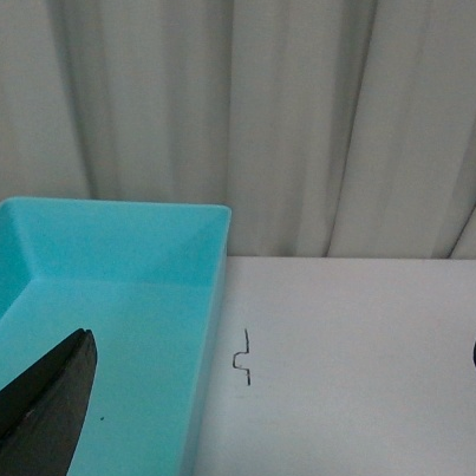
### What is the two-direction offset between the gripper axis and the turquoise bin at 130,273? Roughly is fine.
left 13 centimeters, then down 23 centimeters

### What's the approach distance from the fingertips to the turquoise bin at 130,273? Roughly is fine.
36 centimeters

